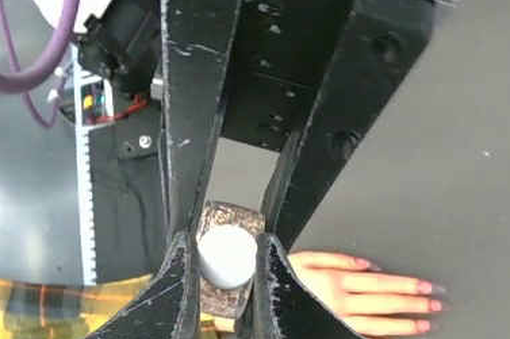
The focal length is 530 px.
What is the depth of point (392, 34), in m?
0.13
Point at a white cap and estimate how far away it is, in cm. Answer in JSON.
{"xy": [227, 247], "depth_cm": 12.8}
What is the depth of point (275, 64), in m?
0.17
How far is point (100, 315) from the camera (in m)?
0.45
